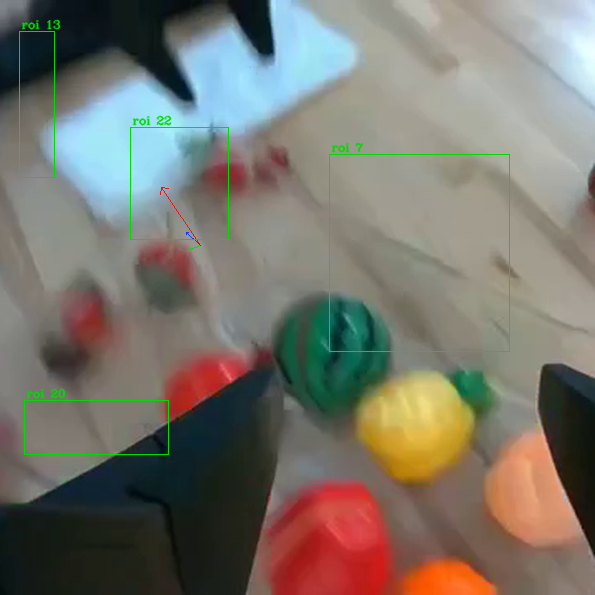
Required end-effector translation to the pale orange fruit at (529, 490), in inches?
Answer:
right by 2.3, down by 4.3, forward by 3.8
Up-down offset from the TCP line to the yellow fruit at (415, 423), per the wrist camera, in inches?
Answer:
down by 3.5
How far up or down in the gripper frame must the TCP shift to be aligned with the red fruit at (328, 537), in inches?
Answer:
down by 4.6
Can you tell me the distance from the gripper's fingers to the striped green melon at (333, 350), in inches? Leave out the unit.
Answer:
6.1
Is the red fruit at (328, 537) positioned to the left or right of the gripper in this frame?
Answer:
left
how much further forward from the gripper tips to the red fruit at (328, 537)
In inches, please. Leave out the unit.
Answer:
3.1
